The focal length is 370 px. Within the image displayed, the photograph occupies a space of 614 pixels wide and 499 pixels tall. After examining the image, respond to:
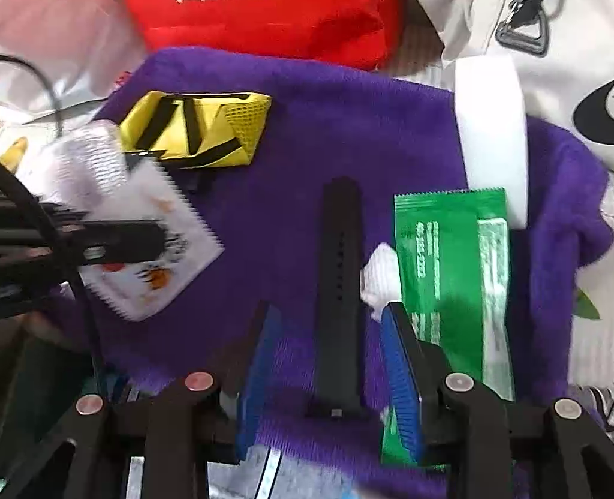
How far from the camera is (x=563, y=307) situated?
5.48 inches

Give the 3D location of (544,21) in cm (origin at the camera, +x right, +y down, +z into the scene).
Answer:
(13.5, -12.8, 14.8)

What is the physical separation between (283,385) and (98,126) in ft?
0.668

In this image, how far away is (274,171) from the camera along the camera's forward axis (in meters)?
0.229

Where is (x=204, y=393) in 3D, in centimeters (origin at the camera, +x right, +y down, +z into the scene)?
(-2.3, 3.2, 7.7)

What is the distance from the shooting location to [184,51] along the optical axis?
0.846 feet

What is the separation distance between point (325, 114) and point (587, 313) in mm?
211

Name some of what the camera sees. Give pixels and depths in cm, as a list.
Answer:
- purple fleece cloth (322, 123): 23.7 cm
- black strap (340, 285): 19.1 cm
- white printed packet (180, 272): 17.8 cm
- green sachet (454, 267): 15.5 cm
- white foam block (493, 129): 13.3 cm

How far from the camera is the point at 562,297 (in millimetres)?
142

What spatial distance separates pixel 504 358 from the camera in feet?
0.429

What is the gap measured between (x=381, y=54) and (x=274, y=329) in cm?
21.3

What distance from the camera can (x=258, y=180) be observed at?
8.97 inches

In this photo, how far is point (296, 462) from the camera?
161 millimetres

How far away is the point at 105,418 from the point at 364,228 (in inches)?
6.46

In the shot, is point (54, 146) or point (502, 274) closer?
point (502, 274)

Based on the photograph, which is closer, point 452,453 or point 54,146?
point 452,453

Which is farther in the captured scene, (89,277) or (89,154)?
(89,154)

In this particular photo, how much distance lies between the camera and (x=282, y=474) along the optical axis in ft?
0.523
